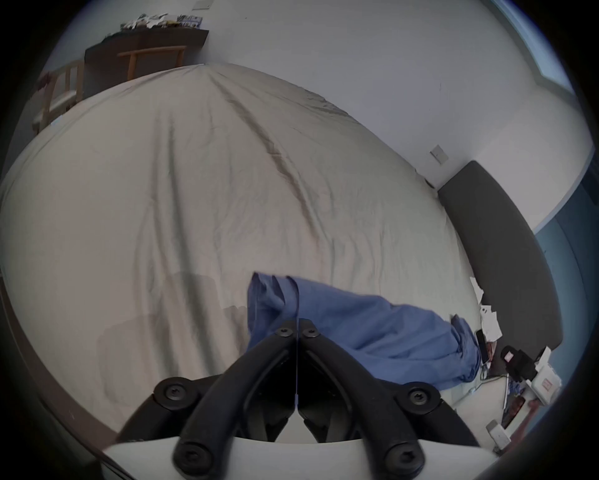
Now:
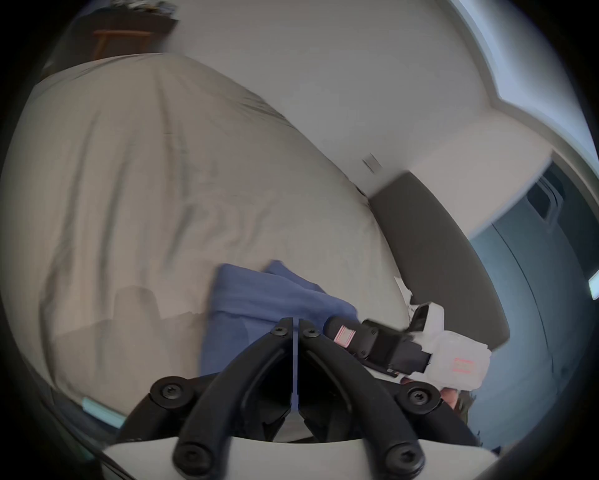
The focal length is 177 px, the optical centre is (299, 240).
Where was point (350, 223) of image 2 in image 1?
[434, 225]
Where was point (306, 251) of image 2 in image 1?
[416, 267]
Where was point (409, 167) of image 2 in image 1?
[473, 155]
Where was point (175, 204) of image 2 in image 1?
[316, 242]
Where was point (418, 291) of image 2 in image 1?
[489, 291]
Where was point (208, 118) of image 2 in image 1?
[294, 128]
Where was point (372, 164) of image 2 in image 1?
[439, 155]
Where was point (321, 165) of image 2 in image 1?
[395, 163]
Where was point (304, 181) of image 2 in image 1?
[393, 187]
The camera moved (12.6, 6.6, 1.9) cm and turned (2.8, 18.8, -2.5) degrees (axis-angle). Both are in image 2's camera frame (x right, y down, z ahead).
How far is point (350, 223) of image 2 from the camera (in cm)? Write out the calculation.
Match in image 1: (434, 225)
Lens distortion: too large to triangulate
Depth ~ 77.0 cm
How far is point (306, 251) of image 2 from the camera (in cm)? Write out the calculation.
Match in image 1: (416, 267)
Lens distortion: too large to triangulate
Depth ~ 40.2 cm
